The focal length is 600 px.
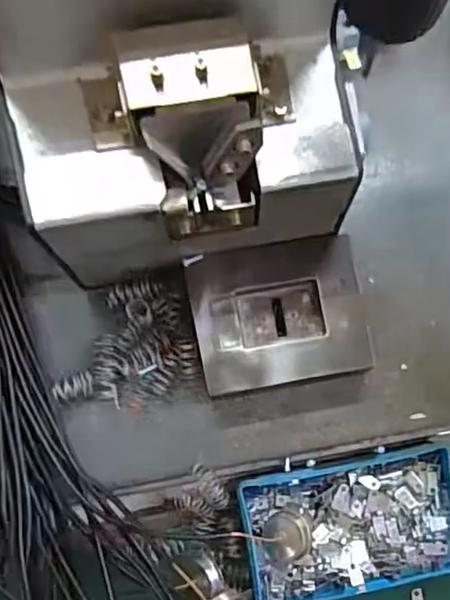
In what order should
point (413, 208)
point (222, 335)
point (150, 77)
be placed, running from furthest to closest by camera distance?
point (413, 208) → point (222, 335) → point (150, 77)

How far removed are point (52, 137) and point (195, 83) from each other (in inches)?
2.33

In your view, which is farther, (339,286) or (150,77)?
(339,286)

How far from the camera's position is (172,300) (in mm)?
300

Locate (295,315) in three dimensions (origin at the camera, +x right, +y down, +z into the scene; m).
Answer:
(0.035, 0.009, 0.295)

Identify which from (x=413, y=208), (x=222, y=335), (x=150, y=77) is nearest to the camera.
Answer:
(x=150, y=77)

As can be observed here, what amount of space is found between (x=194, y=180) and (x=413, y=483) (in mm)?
189

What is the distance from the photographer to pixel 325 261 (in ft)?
0.966

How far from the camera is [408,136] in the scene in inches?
13.24

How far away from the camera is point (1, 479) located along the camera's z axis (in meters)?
0.277

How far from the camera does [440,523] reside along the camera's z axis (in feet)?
0.966

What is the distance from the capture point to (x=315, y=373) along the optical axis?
0.282m

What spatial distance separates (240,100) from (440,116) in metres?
0.162

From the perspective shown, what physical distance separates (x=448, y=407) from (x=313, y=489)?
3.30 inches

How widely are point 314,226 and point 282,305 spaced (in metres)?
0.039

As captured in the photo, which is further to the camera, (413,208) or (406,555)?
(413,208)

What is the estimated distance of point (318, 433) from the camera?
0.970ft

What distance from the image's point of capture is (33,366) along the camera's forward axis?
296 millimetres

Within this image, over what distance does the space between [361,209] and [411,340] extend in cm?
7.3

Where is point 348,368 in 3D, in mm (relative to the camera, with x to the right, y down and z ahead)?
(60, 33, 282)

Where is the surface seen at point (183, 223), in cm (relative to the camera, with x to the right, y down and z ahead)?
(-1.5, -2.7, 25.4)

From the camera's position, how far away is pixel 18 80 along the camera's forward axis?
0.248 m
